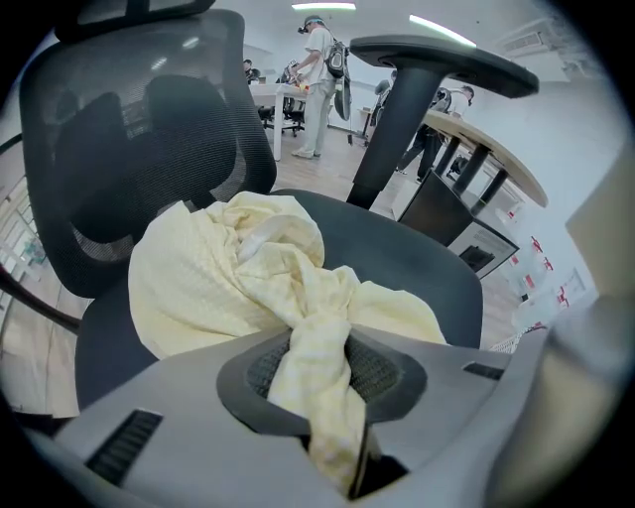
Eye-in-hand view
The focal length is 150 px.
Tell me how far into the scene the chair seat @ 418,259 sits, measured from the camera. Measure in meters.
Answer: Roughly 0.207 meters.
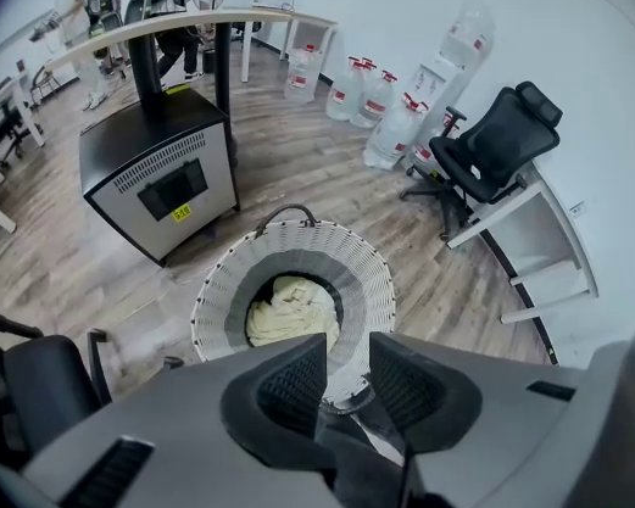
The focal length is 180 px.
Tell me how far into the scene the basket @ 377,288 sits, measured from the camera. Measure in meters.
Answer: Roughly 0.526 meters.
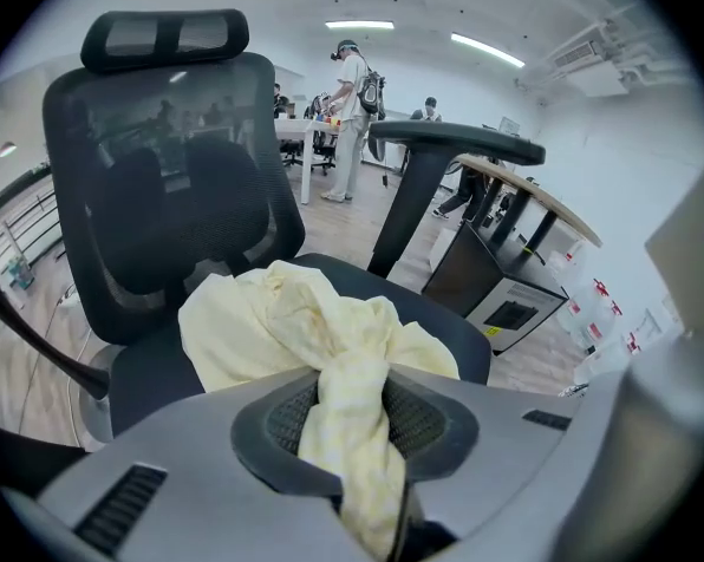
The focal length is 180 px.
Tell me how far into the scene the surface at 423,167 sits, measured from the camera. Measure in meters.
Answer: Roughly 0.250 meters.
